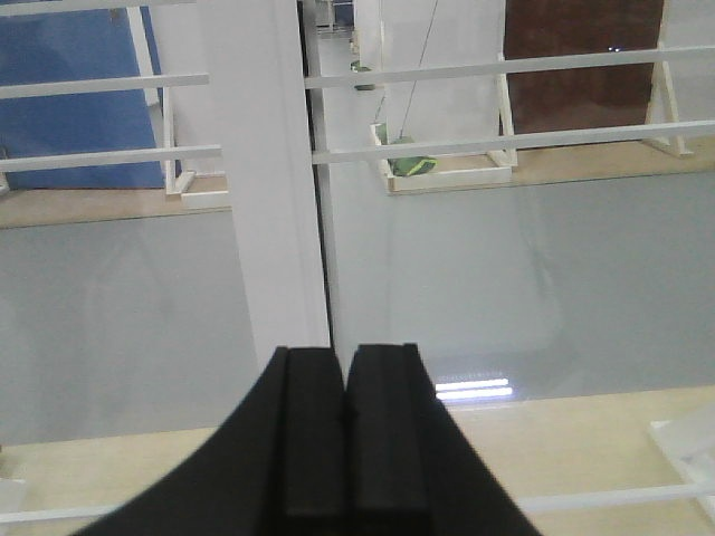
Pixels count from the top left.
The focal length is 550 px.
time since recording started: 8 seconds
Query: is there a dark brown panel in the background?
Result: yes, there's a dark brown panel near the top right.
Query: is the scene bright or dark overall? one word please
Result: bright
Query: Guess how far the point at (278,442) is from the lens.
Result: approximately 0.083 m
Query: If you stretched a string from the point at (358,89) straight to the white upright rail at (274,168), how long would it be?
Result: approximately 0.103 m
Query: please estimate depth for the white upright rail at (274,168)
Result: approximately 0.478 m
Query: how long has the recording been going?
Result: 8 seconds
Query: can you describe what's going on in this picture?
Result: the view looks past a dark gripper at the bottom toward a white frame with a wide upright and several horizontal bars. behind it are pale grey surfaces, tan strips, a blue panel on the left and a brown one on the right. something green sits by a white frame in the background.
